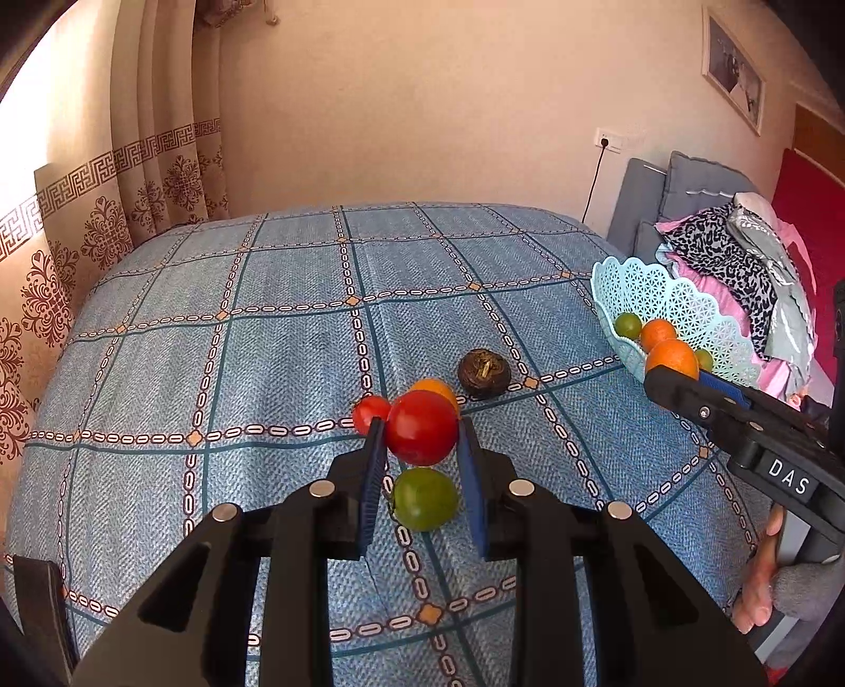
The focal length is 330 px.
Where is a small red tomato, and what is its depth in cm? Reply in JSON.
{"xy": [421, 433], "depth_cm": 11.1}
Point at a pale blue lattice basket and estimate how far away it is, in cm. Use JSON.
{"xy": [635, 287], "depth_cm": 32.0}
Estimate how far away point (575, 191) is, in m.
1.219
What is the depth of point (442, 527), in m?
0.162
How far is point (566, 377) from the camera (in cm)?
25.2
